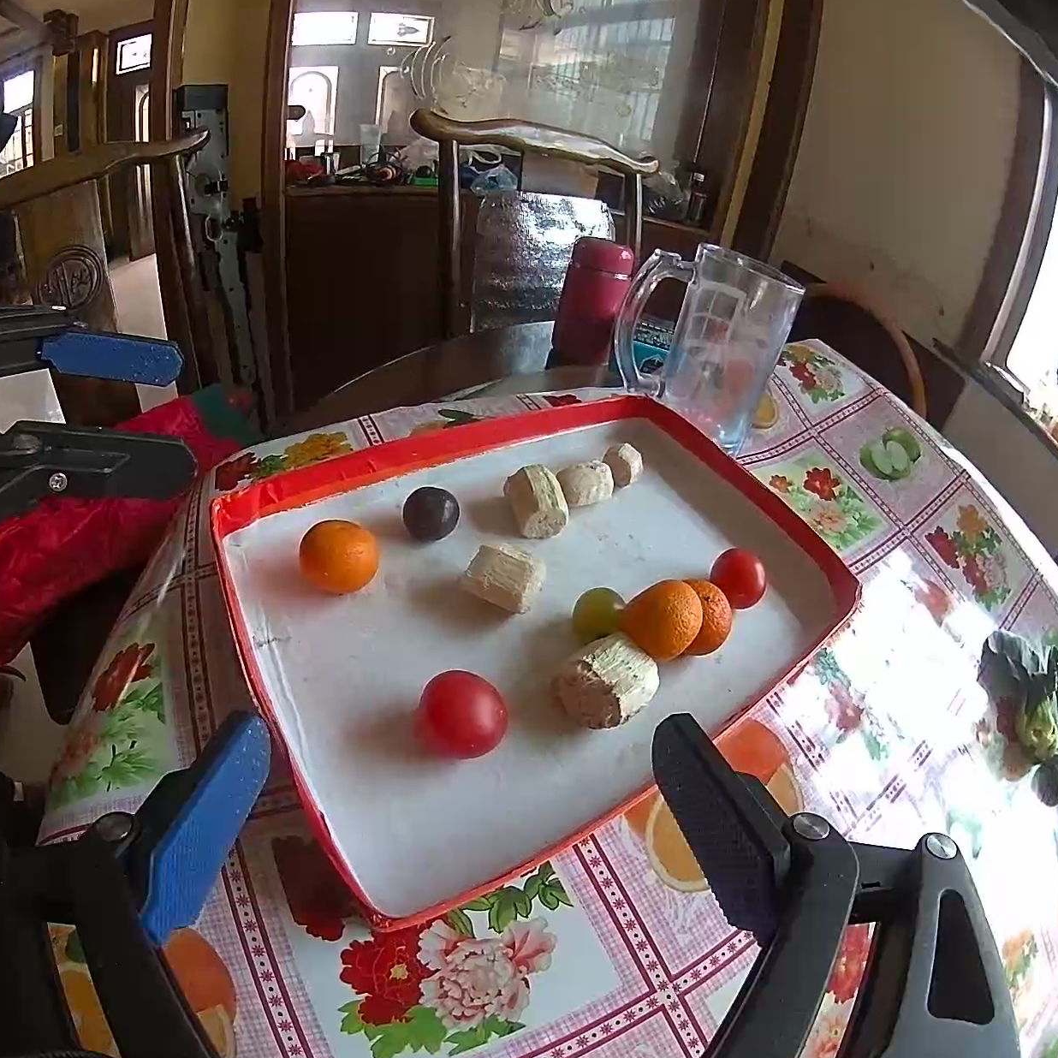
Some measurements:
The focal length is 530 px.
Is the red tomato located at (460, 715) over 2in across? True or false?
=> false
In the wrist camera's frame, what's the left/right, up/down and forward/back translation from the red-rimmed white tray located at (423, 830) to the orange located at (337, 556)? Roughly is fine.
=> 2in left, then 4in up, then 2in forward
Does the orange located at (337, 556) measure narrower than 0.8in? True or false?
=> false
